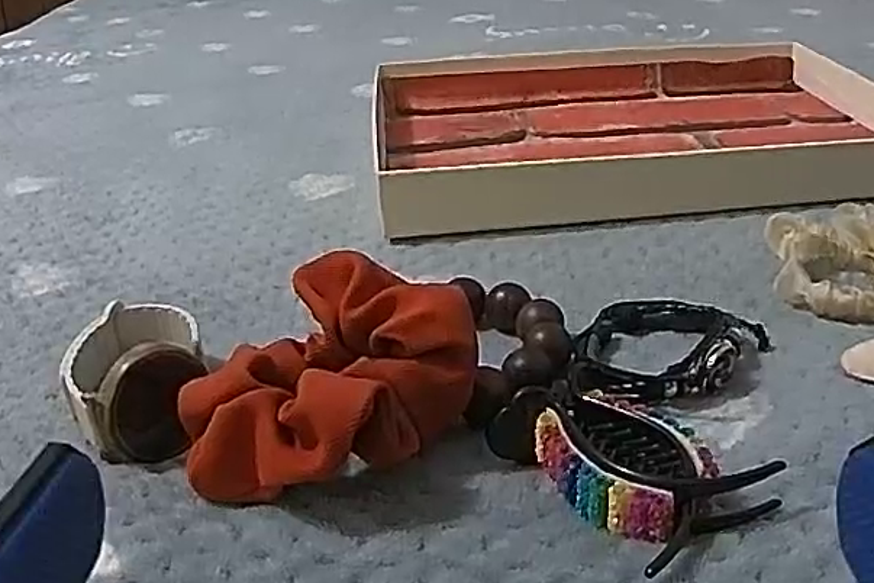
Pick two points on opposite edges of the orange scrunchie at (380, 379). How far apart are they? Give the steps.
Physical size ≈ 9.7 cm
Edges: (180, 412), (475, 326)
Size in pixels = √((475 − 180)² + (412 − 326)²) = 307 px
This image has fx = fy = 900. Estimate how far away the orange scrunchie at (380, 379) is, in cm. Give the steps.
Distance = focal length × physical size ÷ size in pixels = 900 × 9.7 ÷ 307 = 28.4 cm
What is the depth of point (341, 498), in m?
0.261
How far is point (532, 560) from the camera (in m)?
0.231
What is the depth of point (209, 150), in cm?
60.1
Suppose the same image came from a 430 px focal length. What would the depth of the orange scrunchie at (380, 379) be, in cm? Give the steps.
Distance = focal length × physical size ÷ size in pixels = 430 × 9.7 ÷ 307 = 13.6 cm
